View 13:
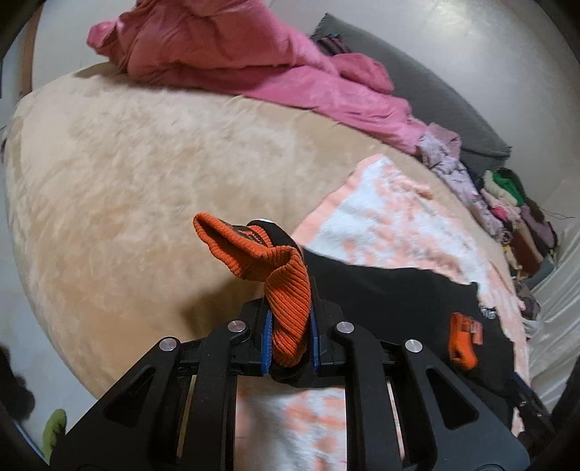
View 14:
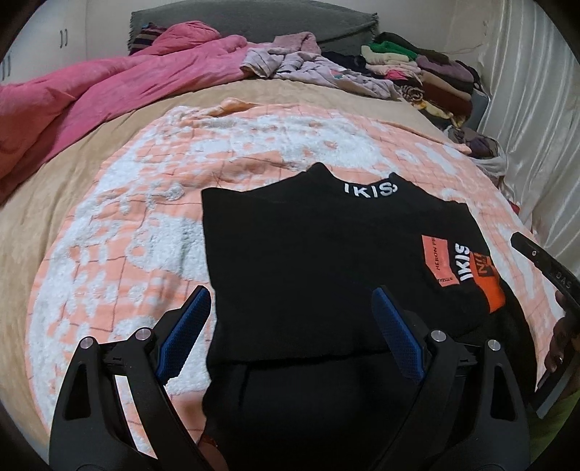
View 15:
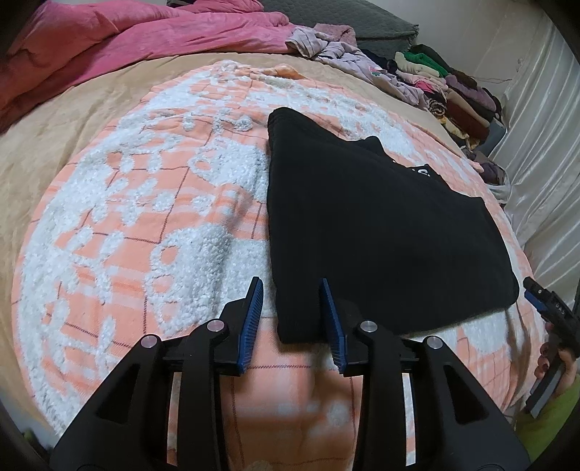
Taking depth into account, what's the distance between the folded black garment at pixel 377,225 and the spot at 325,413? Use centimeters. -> 14.5 cm
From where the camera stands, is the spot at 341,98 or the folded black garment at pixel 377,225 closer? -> The folded black garment at pixel 377,225
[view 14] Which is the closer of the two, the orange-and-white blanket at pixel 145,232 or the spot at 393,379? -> The spot at 393,379
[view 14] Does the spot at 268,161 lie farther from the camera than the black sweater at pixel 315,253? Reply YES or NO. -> YES
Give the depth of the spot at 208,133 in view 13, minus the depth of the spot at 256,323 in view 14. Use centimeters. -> 17.8 cm
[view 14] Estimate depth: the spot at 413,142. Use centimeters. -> 49.8 cm
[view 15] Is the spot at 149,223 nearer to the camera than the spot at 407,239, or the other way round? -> The spot at 149,223
